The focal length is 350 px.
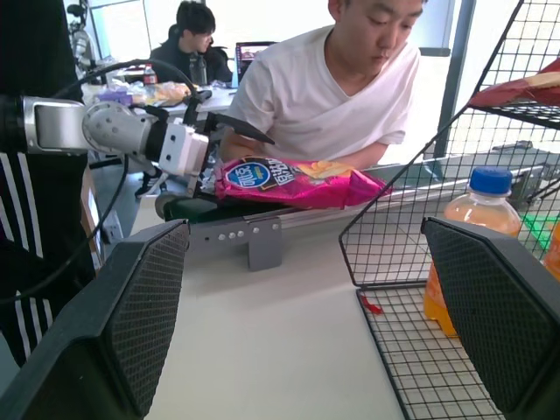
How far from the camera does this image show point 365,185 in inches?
16.39

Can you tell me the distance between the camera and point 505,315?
0.067 meters

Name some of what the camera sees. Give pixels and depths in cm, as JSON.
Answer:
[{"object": "bag", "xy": [294, 179], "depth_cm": 40.8}, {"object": "person", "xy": [341, 80], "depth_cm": 79.2}]

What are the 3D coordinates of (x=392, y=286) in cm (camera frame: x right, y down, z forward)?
(12.9, 8.6, 38.7)

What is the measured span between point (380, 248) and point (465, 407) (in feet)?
0.729

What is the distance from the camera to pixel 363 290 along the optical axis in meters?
0.385

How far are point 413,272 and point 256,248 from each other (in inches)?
7.43

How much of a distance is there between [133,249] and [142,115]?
35.6 centimetres

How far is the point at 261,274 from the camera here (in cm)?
41.7

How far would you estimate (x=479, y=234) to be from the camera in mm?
77

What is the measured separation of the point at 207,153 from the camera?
0.383 meters

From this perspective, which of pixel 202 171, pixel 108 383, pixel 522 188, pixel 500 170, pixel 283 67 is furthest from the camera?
pixel 283 67

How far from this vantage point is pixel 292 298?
376 mm

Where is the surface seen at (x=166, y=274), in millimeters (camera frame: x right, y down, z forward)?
(-26, 15, 81)

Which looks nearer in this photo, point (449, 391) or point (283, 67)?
point (449, 391)

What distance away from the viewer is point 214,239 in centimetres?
38.6

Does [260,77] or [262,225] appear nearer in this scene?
[262,225]

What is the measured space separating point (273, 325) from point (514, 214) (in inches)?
9.15
